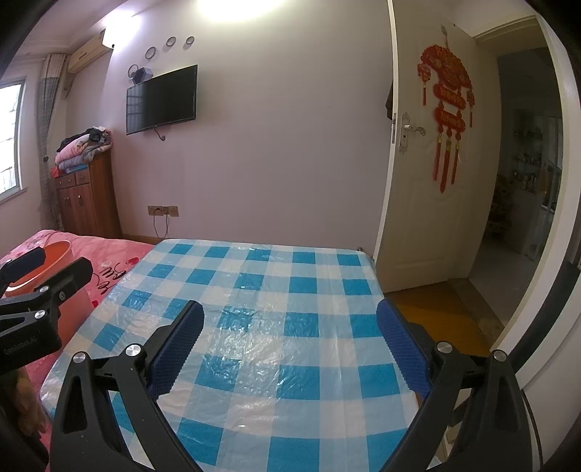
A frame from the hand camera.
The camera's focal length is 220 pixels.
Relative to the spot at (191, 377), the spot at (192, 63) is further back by 0.900 meters.
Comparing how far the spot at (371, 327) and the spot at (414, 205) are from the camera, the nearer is the spot at (371, 327).
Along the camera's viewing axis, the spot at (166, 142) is 1.446 meters out.
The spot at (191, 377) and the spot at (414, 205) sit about 1.252 meters from each other.
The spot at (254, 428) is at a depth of 0.195 meters.
